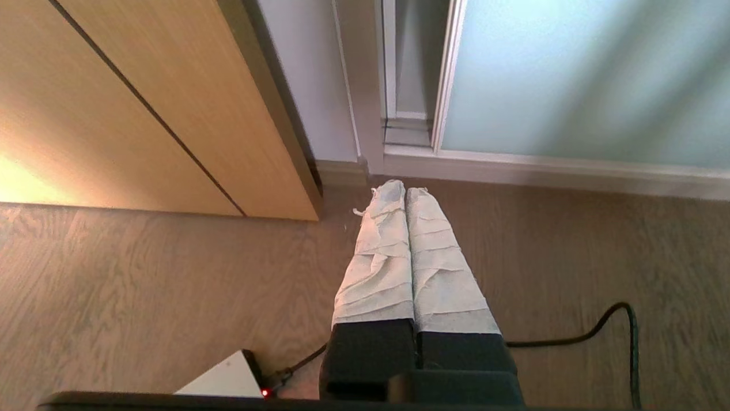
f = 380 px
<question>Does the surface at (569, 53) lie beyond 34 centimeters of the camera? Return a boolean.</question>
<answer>True</answer>
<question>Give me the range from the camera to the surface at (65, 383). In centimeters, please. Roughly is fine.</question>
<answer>66</answer>
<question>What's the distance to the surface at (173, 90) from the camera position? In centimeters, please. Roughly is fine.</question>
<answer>43</answer>
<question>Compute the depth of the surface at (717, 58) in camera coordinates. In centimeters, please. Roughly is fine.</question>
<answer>49</answer>
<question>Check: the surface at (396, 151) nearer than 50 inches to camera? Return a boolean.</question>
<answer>True</answer>
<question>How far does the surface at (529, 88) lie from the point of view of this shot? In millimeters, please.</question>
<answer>570</answer>
